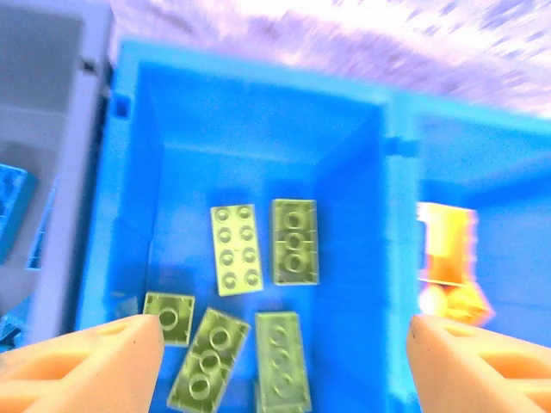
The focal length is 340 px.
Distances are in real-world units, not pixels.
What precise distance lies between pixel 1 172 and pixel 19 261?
60mm

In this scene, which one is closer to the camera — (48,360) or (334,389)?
(48,360)

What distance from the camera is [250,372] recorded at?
250 millimetres

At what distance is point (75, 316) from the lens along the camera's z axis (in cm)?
14.3

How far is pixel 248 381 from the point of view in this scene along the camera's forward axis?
0.248m

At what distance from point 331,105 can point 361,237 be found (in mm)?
81

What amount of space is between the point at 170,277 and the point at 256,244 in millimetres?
68

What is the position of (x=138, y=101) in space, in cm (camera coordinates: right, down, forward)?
(-7.0, -5.2, 16.7)

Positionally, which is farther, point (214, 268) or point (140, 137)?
point (214, 268)

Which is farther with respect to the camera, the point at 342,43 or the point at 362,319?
the point at 342,43

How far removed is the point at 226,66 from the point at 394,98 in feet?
0.315

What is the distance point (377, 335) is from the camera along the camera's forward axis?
0.587 feet

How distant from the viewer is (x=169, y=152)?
26.3cm

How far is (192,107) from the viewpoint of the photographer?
20.2 cm

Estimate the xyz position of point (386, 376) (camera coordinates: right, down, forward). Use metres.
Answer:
(0.054, 0.085, 0.168)

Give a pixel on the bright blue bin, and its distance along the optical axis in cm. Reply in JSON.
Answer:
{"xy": [398, 258], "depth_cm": 17.6}

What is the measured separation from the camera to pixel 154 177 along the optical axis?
232 millimetres

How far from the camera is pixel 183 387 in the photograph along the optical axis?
219 mm
